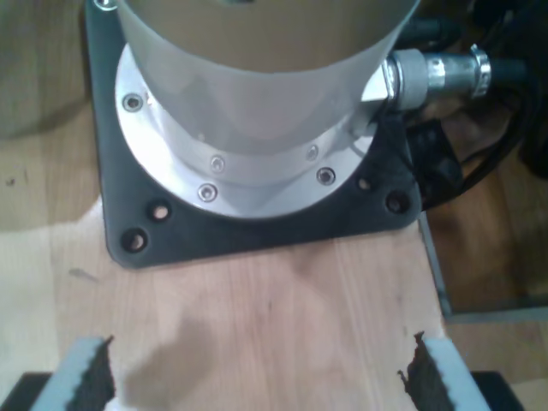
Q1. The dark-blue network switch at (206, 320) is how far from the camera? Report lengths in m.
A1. This photo doesn't show any dark-blue network switch.

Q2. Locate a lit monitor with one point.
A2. I don't see any lit monitor in this image.

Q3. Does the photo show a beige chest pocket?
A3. no

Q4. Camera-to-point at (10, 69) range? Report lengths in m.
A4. It's 0.251 m away.

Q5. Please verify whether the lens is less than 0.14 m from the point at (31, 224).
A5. no

